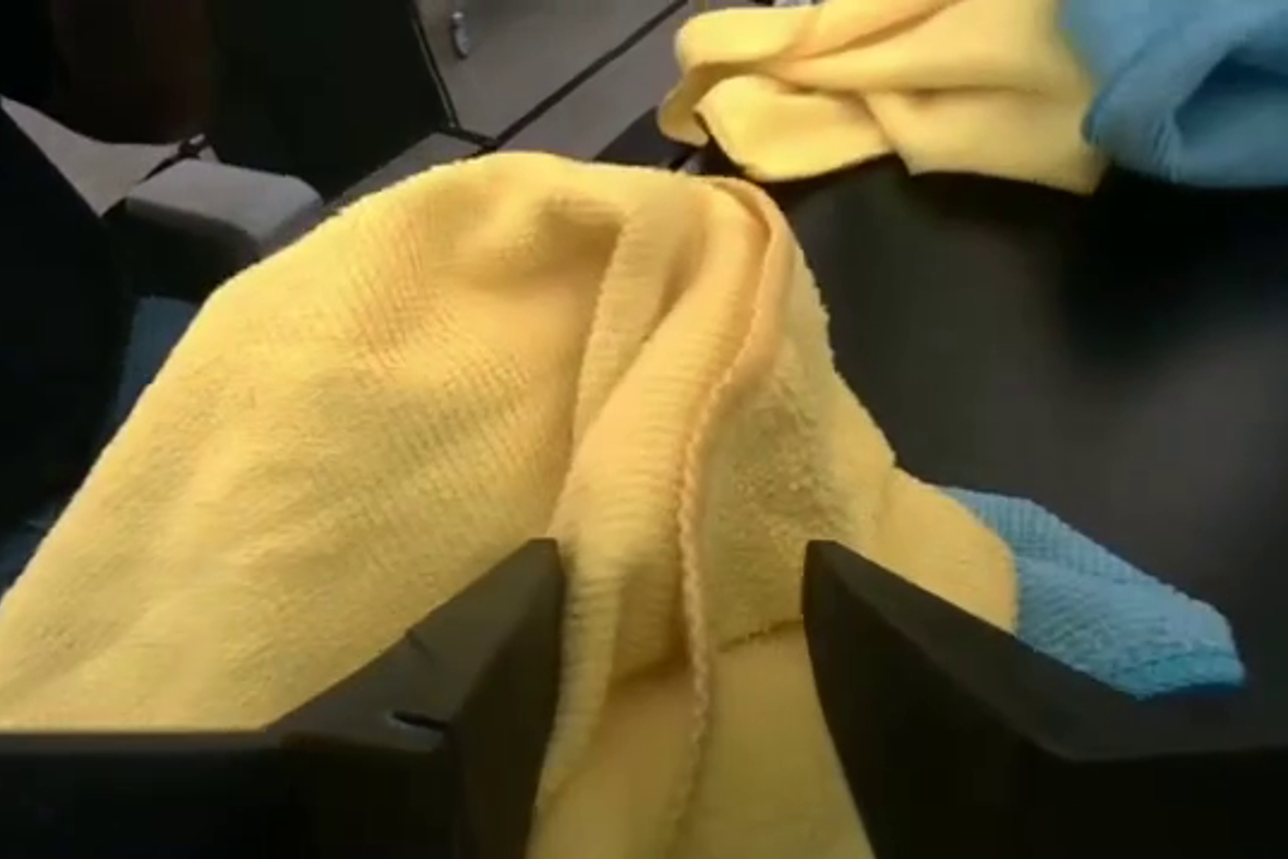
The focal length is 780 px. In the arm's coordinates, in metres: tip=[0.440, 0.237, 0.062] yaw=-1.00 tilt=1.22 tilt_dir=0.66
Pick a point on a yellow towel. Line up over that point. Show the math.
Yellow towel: pixel (519, 363)
Going straight down, the gripper lands at: (688, 565)
Offset right in the picture: about -0.023 m
Offset up in the picture: about 0.031 m
Picture right, in the arm's axes = (cos(yaw), sin(yaw)) = (cos(-1.00), sin(-1.00)) = (0.540, -0.841)
Picture up, in the arm's axes = (-sin(yaw), cos(yaw)) = (0.841, 0.540)
Move = offset right * picture right + offset up * picture up = -0.023 * (0.540, -0.841) + 0.031 * (0.841, 0.540) = (0.014, 0.036) m
Target = tip + move = (0.440, 0.237) + (0.014, 0.036) = (0.454, 0.273) m
Distance to move = sqrt(0.014^2 + 0.036^2) = 0.039 m
Lined up before the move (within 0.02 m)? 0.039 >= 0.02, so no
